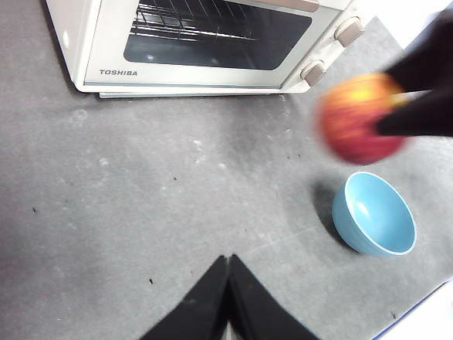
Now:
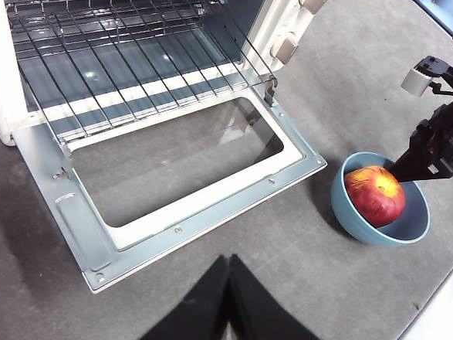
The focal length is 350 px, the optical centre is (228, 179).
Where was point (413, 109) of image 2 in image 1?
[410, 156]
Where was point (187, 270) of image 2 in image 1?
[203, 230]
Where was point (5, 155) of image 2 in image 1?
[69, 101]
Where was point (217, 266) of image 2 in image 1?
on the gripper
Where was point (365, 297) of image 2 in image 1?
[350, 295]
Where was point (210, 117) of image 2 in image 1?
[239, 117]
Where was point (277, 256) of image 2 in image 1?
[279, 241]
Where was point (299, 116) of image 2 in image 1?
[313, 136]
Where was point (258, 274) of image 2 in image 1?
[261, 251]
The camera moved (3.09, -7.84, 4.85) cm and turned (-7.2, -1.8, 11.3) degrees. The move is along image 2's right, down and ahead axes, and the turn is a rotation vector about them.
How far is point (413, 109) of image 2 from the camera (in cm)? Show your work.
Same point in image 1: (410, 156)
Lens distortion: small
Corrected for the turn = (410, 156) rotated by (7.2, 1.8, -11.3) degrees = (416, 73)
Disparity in y = 73 - 109 = -36 px
Pixels from centre = 73 - 179 = -106 px
Depth = (focal length * move down - pixels from centre * move ahead) / disparity = (350 * (-7.84) - (-106) * 4.85) / (-36) = (-2744 - (-514.1)) / (-36) = -2229.9 / (-36) = 61.9 cm
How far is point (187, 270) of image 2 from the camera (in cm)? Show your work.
Same point in image 1: (203, 230)
Lens distortion: small
Corrected for the turn = (203, 230) rotated by (7.2, 1.8, -11.3) degrees = (220, 189)
Disparity in y = 189 - 270 = -81 px
Pixels from centre = 189 - 179 = 10 px
Depth = (focal length * move down - pixels from centre * move ahead) / disparity = (350 * (-7.84) - 10 * 4.85) / (-81) = (-2744 - 48.5) / (-81) = -2792.5 / (-81) = 34.5 cm
